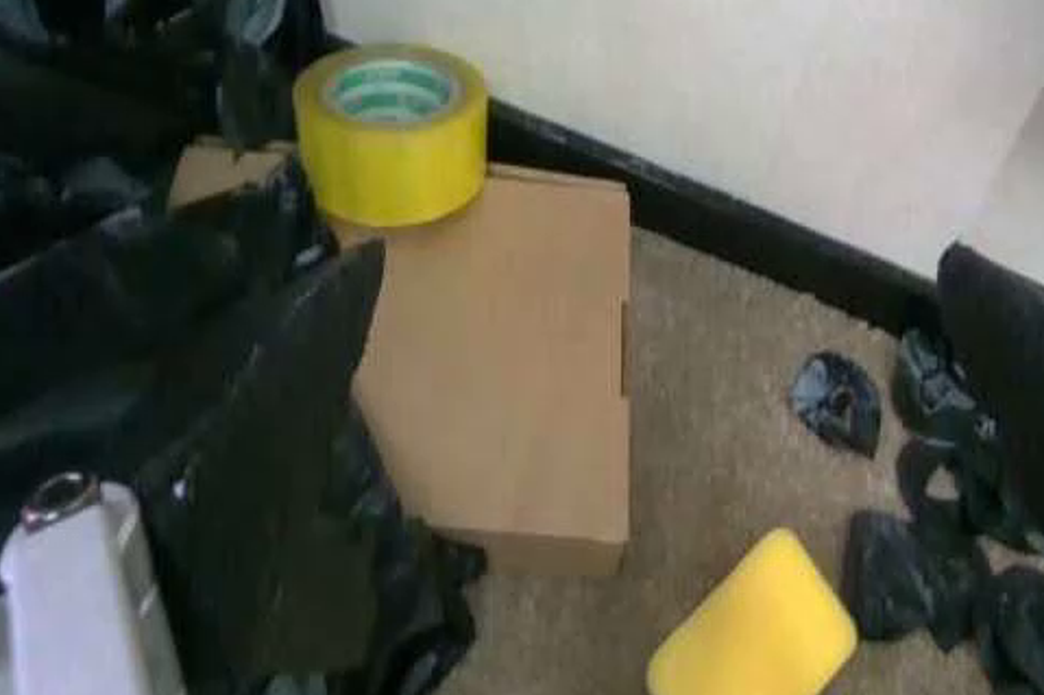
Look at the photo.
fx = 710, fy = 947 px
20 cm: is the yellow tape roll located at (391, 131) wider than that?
No

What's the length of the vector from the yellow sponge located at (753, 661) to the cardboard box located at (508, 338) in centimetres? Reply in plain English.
19.9 cm or so.

